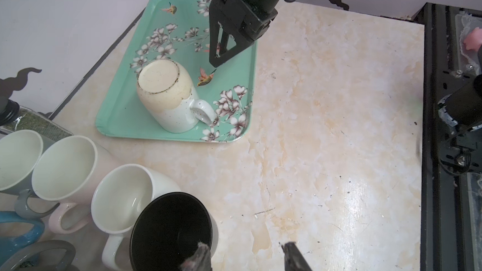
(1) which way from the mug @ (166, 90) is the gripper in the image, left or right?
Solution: right
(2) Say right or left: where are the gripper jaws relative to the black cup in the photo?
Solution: right
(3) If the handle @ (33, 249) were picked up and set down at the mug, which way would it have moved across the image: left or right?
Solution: right
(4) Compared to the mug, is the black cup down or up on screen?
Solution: down
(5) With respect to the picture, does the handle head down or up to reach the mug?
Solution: up
